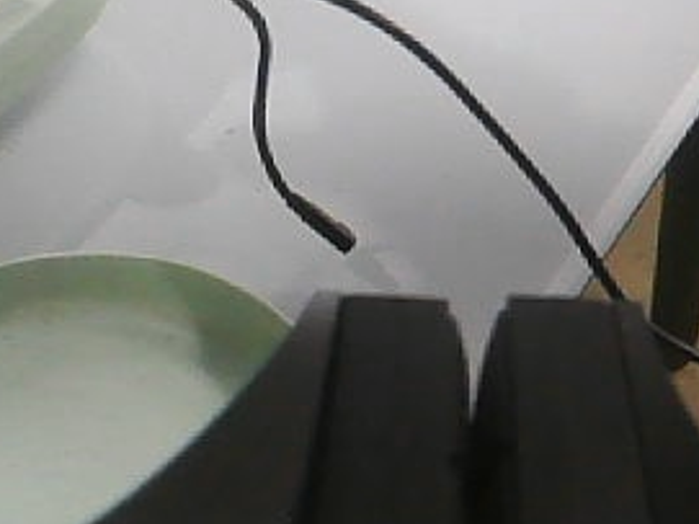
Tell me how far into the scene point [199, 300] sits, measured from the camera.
Roughly 42.4 centimetres.
